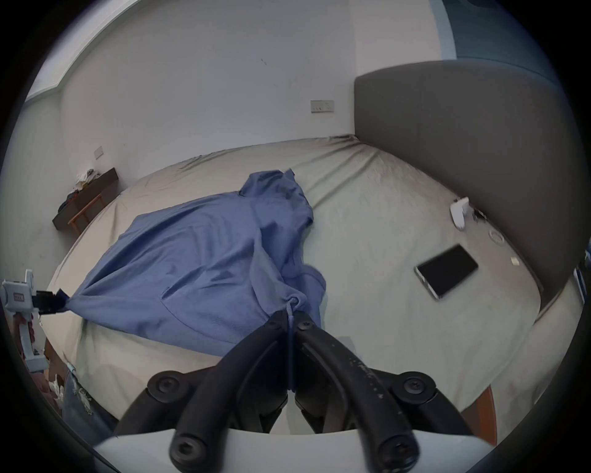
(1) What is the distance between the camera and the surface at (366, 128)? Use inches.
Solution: 38.0 inches
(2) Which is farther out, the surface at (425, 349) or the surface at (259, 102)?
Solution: The surface at (259, 102)
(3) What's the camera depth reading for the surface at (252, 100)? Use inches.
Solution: 38.3 inches
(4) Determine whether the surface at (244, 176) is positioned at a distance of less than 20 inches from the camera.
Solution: Nope
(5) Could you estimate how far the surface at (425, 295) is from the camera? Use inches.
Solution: 8.4 inches
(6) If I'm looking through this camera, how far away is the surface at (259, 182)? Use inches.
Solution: 17.7 inches
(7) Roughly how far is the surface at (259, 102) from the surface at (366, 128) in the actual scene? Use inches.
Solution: 30.3 inches
